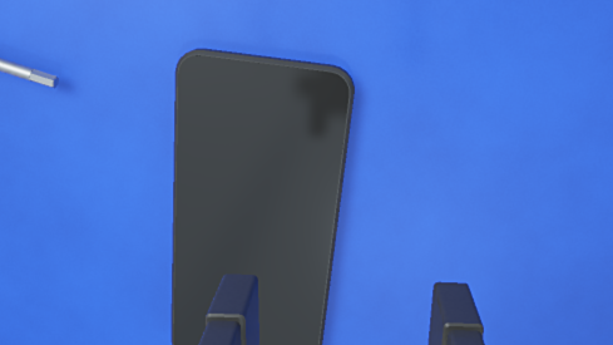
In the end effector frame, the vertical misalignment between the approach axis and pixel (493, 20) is 69 mm up.
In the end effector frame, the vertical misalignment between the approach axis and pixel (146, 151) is 10 mm up.
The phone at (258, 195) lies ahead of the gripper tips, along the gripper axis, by 98 mm.
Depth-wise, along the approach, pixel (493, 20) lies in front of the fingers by 102 mm.
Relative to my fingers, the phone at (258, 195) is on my left.
